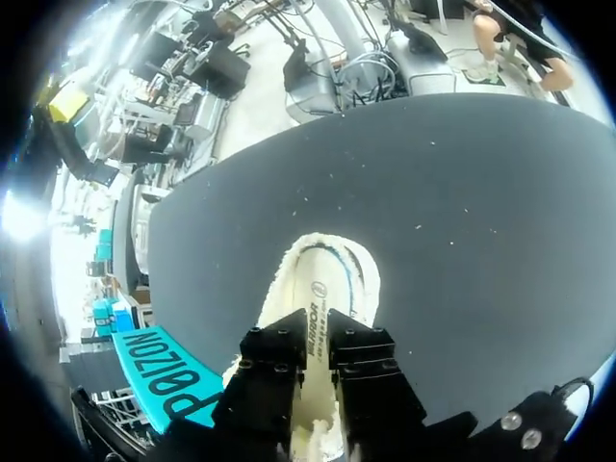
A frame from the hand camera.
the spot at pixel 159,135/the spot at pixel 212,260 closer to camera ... the spot at pixel 212,260
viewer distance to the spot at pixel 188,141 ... 162.5 centimeters
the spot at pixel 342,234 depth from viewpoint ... 18.2 centimeters
